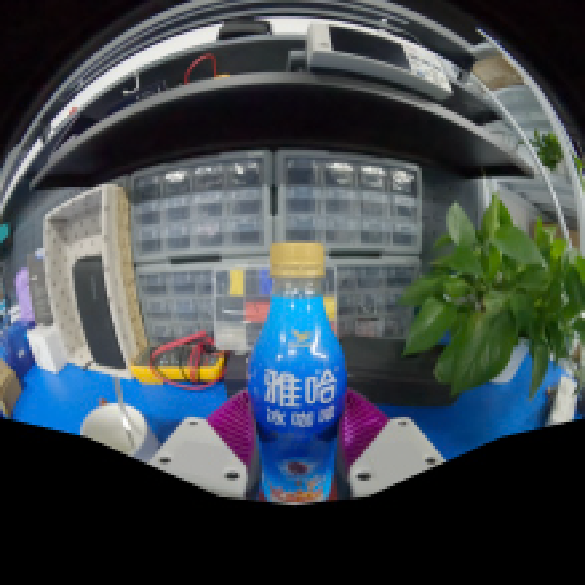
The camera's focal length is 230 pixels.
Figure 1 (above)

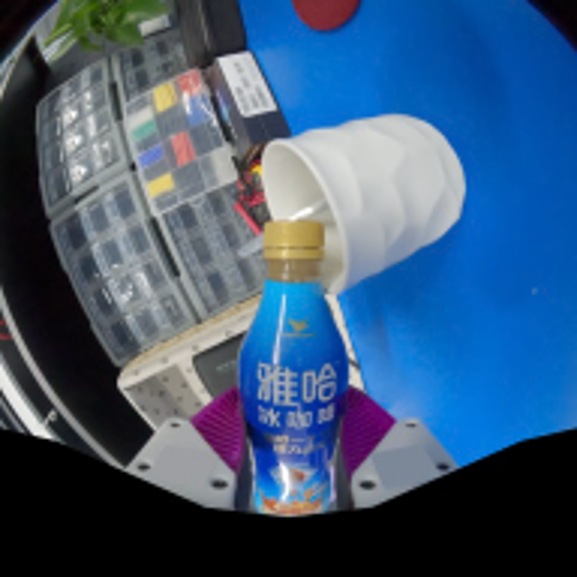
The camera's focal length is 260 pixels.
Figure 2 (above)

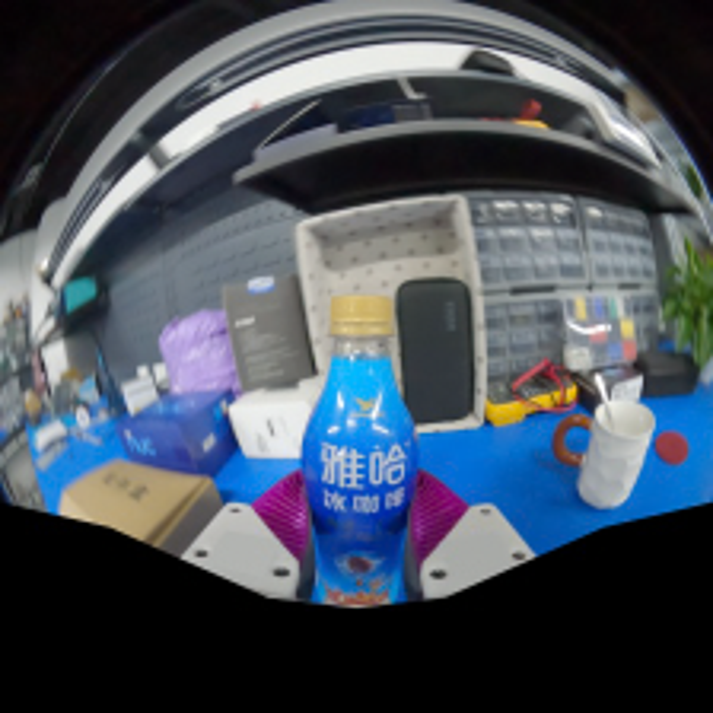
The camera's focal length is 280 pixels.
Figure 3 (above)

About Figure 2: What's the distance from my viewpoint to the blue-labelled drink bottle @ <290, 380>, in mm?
96
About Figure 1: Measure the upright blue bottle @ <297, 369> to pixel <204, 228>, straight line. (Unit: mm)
318
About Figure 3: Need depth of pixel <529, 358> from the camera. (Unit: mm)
416
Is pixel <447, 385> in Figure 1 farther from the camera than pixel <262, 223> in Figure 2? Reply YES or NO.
NO
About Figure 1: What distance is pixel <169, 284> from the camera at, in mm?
365
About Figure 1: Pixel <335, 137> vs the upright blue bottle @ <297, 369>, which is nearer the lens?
upright blue bottle @ <297, 369>
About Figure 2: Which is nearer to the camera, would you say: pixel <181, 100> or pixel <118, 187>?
pixel <181, 100>
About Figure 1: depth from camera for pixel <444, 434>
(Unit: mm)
200
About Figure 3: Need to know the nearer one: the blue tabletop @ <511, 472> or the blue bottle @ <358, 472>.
blue bottle
